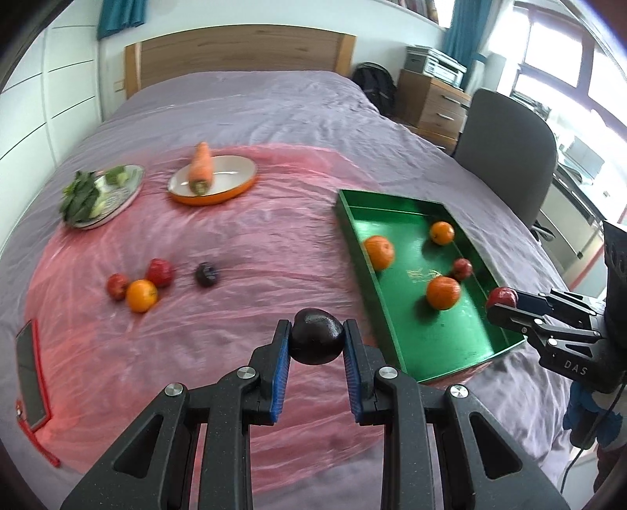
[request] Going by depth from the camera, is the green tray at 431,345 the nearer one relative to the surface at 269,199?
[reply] yes
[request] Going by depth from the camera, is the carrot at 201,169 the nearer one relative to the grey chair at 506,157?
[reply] yes
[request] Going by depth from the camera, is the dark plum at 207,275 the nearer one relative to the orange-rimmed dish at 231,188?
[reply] yes
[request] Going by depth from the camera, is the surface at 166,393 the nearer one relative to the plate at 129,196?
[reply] yes
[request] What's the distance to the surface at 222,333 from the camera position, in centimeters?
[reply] 21.9 centimeters
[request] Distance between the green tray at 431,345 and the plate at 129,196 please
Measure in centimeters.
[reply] 52.1 centimeters
